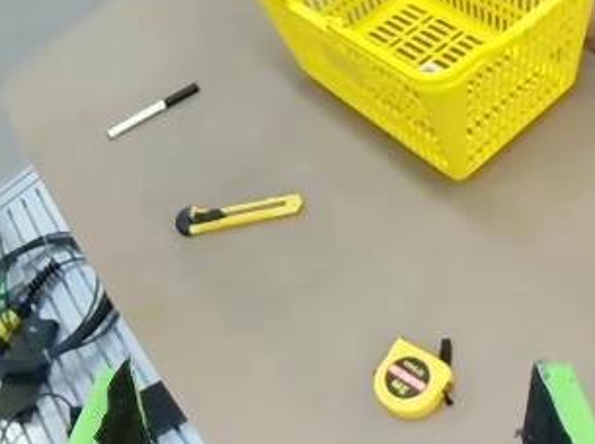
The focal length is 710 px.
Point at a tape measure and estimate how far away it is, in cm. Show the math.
Pixel: (412, 376)
Edge pixels: (397, 418), (428, 352)
Size in pixels = √((428 - 397)² + (418 - 352)²) = 73 px
Physical size ≈ 6.1 cm
Distance from the camera = focal length · physical size / size in pixels = 710 · 6.1 / 73 = 59.3 cm
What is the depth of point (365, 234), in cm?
70.9
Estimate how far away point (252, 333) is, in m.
0.669
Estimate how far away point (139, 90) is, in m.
0.958
